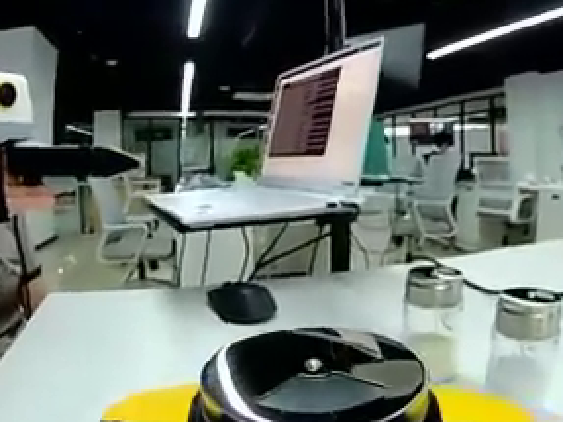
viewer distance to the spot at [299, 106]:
0.76 meters
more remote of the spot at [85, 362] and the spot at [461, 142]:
The spot at [461, 142]
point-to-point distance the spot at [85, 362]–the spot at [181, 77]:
5.65 meters
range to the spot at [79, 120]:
5.31 meters
